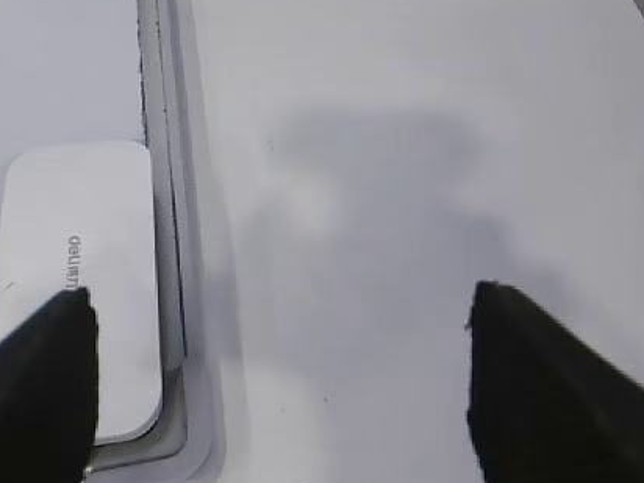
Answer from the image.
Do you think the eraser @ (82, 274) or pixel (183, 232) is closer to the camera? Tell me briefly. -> The eraser @ (82, 274) is nearer the lens.
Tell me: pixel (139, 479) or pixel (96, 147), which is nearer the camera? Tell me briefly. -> That's pixel (139, 479).
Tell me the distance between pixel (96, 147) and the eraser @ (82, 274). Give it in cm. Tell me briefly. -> ~6.9 centimetres
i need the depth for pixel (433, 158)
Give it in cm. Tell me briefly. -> Its depth is about 38.9 centimetres.
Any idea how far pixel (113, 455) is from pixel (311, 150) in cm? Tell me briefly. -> Approximately 17.4 centimetres.
